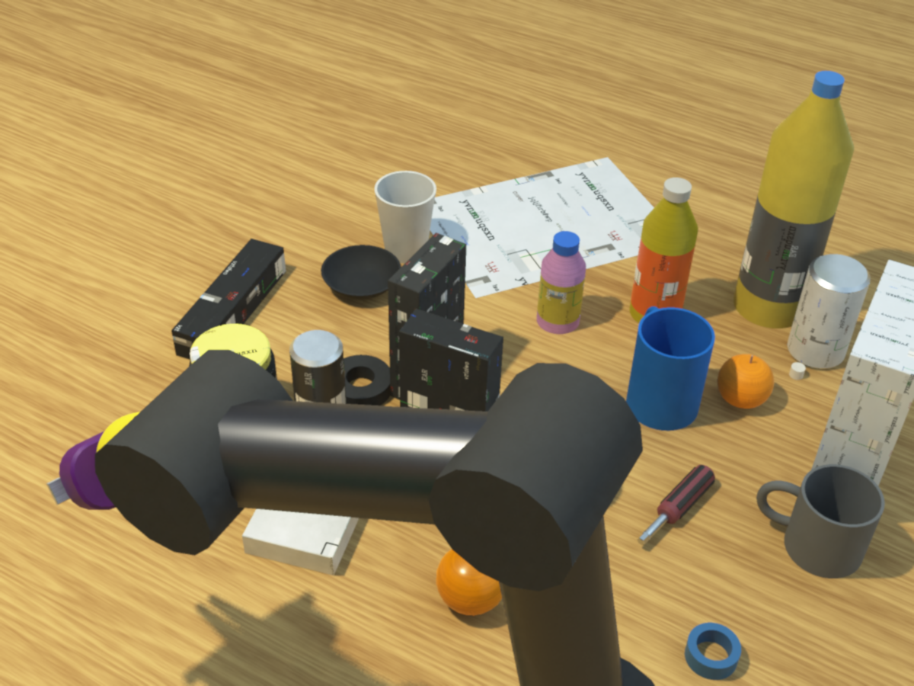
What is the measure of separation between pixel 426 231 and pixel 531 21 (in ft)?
2.147

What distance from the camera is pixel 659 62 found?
1.872 meters

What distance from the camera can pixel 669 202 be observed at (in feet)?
4.291

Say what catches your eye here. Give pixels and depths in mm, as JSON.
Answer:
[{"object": "bowl", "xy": [359, 270], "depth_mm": 1468}, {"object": "screwdriver", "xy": [680, 499], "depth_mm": 1184}]

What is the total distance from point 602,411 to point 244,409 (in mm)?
224

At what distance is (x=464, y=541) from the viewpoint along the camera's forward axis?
0.691 m

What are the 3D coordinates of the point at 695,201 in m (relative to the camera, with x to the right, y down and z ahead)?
(0.322, -0.191, 1.599)

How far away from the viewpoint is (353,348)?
1370 millimetres

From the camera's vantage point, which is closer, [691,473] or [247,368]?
[247,368]

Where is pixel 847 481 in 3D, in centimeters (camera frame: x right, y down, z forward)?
(38.0, 13.5, 115.5)

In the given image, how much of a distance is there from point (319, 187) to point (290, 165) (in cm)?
6.9

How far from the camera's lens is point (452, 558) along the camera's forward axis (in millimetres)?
1083

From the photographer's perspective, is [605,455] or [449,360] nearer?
[605,455]

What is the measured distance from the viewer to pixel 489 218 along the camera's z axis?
1.560m

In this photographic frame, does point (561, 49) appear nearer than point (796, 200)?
No

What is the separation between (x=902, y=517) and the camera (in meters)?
1.203

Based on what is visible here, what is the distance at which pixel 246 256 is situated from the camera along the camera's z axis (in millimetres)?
1426

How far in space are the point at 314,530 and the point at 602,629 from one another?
0.452 meters
